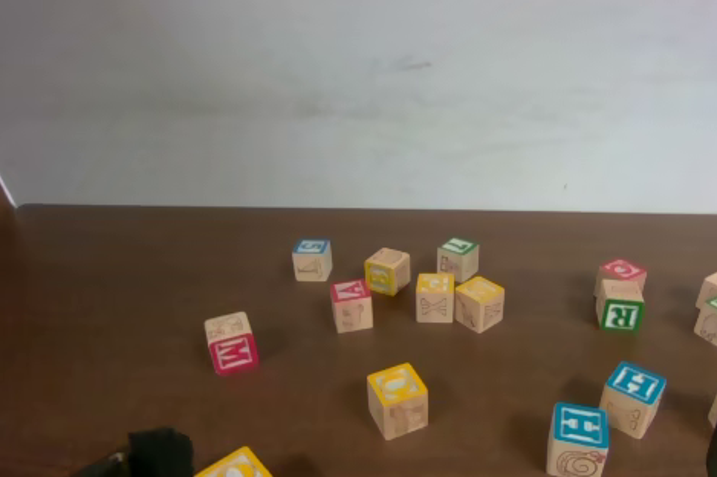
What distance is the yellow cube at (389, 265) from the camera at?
44.1 centimetres

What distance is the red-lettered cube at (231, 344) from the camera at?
35.4 centimetres

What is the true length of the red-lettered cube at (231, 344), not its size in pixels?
4.2 centimetres

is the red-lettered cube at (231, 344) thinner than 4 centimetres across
yes

